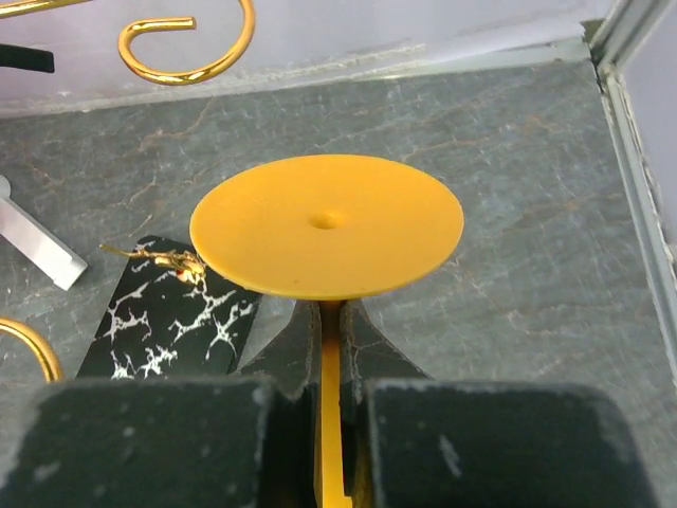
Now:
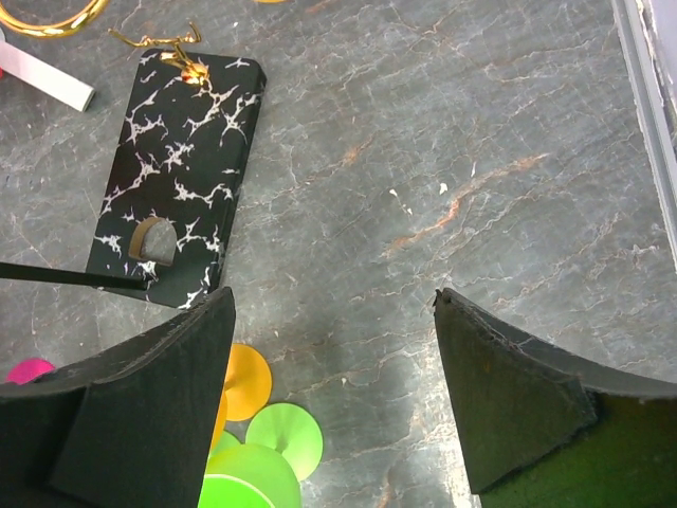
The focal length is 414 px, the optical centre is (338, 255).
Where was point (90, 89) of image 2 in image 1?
[81, 266]
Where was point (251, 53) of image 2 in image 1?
hidden
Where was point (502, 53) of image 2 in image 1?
[528, 300]
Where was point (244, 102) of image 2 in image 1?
[239, 311]
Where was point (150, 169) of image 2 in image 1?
[124, 374]
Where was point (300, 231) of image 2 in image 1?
hidden
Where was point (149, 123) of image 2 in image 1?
[132, 318]
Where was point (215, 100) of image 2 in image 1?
[208, 303]
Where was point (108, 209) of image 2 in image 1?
hidden
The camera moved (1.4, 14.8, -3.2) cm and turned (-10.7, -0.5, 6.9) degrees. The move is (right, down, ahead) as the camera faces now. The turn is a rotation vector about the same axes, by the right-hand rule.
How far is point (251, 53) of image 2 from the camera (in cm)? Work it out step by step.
In image 1: hidden, so can't triangulate
Estimated depth ≈ 44.1 cm
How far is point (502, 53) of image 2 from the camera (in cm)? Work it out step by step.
In image 1: (528, 300)
Lens distortion: small
Corrected for the turn = (528, 300) rotated by (10.7, 0.5, -6.9) degrees = (532, 199)
Shift in y = 199 − 53 = 146 px
Pixels from centre = 199 − 255 = -56 px
Depth = (focal length × move down − pixels from centre × move ahead) ÷ shift = (414 × 14.8 − (-56) × (-3.2)) ÷ 146 = (6127.2 − 179.2) ÷ 146 = 5948 ÷ 146 = 40.7 cm
